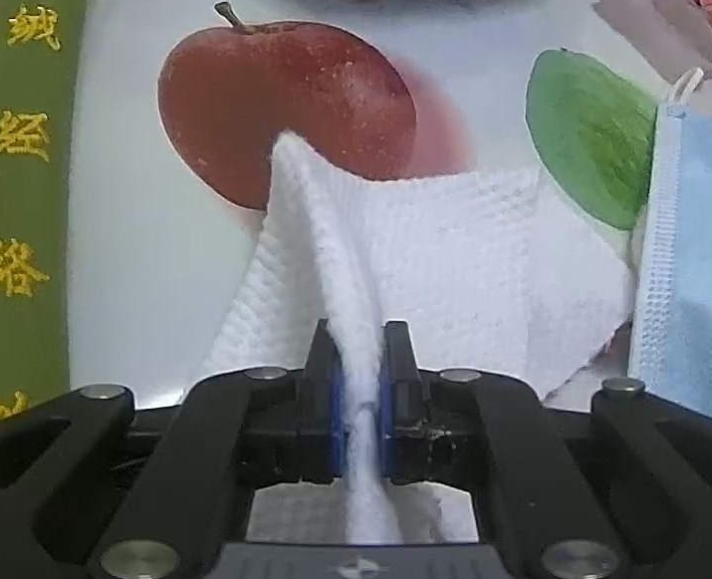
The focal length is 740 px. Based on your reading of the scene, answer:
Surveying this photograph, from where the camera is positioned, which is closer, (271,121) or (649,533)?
(649,533)

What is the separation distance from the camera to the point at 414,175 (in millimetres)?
232

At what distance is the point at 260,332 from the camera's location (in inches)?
6.77

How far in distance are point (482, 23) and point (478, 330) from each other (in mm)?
150

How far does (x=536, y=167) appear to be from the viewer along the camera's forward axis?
224 millimetres

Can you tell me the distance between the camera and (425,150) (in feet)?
0.781

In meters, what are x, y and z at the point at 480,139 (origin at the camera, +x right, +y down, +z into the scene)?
(0.042, -0.051, 0.247)

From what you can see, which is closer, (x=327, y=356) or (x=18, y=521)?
(x=18, y=521)

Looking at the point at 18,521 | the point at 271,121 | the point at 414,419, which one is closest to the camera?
the point at 18,521

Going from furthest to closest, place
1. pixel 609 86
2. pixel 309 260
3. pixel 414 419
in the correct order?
pixel 609 86, pixel 309 260, pixel 414 419

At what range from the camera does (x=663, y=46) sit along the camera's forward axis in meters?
0.298

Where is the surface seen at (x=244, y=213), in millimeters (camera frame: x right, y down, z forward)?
(-32, -21, 210)

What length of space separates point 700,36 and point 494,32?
98mm

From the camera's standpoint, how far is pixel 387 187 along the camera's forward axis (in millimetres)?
199

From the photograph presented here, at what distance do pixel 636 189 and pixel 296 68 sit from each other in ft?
0.421

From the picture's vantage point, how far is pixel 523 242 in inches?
8.23

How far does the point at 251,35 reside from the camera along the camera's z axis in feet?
0.807

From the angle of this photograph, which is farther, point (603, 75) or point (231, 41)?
point (603, 75)

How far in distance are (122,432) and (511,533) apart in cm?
5.3

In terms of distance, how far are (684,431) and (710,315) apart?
0.421 ft

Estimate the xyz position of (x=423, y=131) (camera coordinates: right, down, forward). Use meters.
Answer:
(0.023, -0.052, 0.243)

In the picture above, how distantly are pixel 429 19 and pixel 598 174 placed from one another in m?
0.090

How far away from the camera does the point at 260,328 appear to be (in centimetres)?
17.3
